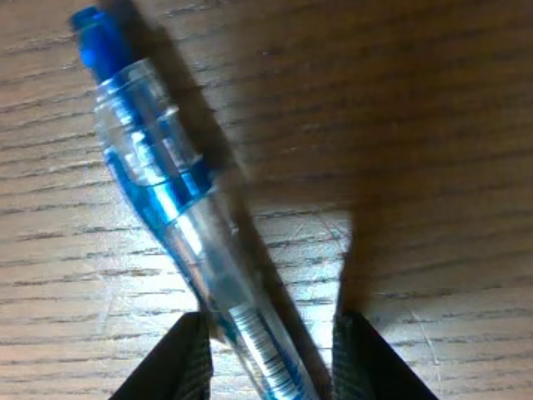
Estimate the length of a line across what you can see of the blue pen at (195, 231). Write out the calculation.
Physical span ≈ 1.3 cm
Edges: (166, 249), (227, 213)
Span in the image = sqrt((227 - 166)^2 + (249 - 213)^2) = 71 px
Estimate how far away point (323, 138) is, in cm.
8.0
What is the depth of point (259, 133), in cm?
8.2
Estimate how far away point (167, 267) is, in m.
0.096
